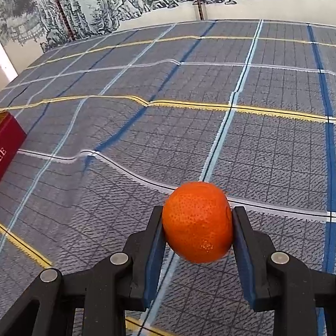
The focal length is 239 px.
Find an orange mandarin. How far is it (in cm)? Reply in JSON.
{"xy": [198, 222], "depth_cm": 9.7}
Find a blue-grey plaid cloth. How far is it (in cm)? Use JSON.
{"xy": [316, 160], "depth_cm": 18.7}
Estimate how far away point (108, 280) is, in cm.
6.6
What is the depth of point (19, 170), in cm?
25.1
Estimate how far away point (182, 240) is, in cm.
9.8
